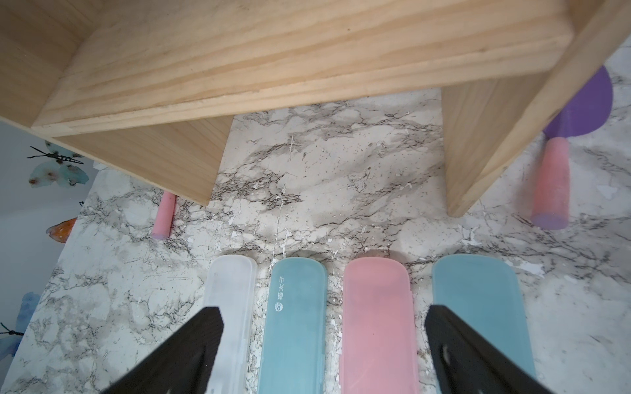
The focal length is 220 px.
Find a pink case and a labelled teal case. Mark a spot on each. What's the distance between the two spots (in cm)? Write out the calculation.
Pink case: at (378, 363), depth ≈ 23.5 cm
Labelled teal case: at (292, 356), depth ≈ 25.5 cm
Gap across the image ≈ 9.4 cm
Depth gap = 25.5 − 23.5 = 2.0 cm
Total distance = √(gap across the image² + depth gap²) = √(9.4² + 2.0²) = 9.6 cm
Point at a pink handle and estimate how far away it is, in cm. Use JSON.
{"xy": [550, 204], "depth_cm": 21.0}
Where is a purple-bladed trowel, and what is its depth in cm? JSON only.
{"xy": [555, 174], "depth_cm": 22.4}
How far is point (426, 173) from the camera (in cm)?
29.1
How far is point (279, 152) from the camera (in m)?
0.379
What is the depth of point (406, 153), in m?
0.308
